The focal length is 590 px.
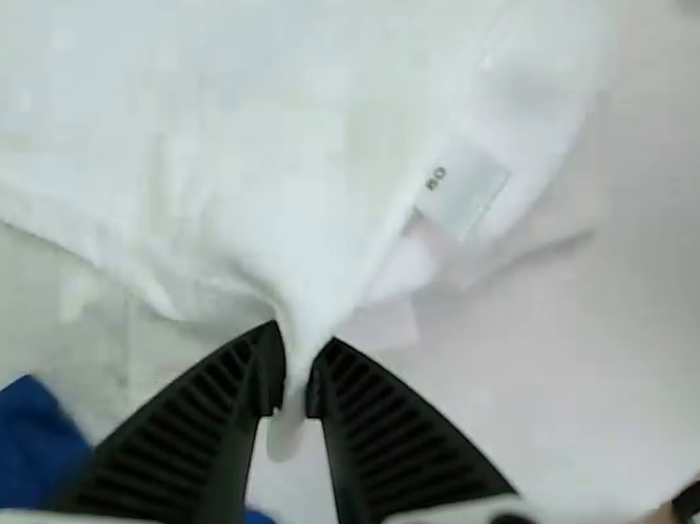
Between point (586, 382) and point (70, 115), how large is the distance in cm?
20.4

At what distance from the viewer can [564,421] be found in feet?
0.731

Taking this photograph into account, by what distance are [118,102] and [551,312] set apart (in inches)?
6.45

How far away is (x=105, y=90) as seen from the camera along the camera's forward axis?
0.194 m

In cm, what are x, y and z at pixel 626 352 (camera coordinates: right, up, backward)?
(9.6, -3.2, -21.3)

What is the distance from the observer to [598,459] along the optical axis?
8.92 inches

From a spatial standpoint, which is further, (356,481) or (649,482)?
(649,482)

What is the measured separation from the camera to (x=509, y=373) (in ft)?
0.717

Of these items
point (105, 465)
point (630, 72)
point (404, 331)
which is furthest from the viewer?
point (404, 331)

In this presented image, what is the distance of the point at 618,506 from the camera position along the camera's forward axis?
0.232 meters

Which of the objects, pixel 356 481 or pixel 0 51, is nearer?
pixel 356 481

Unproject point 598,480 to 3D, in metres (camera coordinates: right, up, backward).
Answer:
(0.094, -0.083, -0.229)

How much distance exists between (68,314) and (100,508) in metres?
0.166

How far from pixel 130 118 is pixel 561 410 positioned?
18.4 cm

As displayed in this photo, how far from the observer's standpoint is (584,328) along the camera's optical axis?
0.692 ft

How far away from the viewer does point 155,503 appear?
81 mm

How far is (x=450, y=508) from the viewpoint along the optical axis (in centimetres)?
7.9
